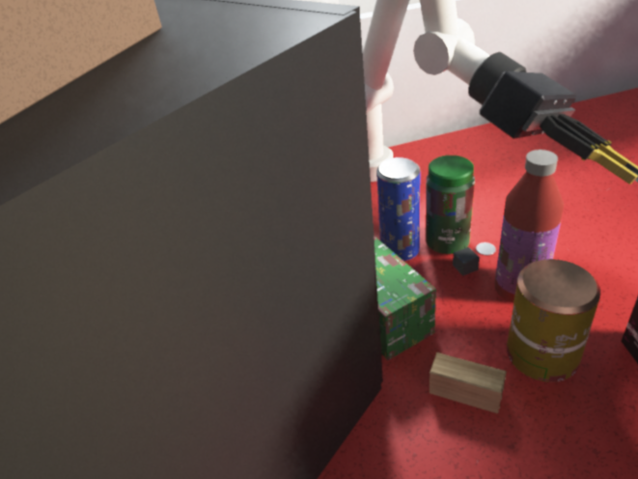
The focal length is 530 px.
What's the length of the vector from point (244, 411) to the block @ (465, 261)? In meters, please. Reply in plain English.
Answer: Roughly 0.393 m.
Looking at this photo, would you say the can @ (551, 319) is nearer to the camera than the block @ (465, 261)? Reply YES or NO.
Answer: YES
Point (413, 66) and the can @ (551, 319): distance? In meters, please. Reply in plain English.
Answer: About 0.552 m, straight-line.
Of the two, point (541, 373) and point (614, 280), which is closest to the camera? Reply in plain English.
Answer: I'd say point (541, 373).
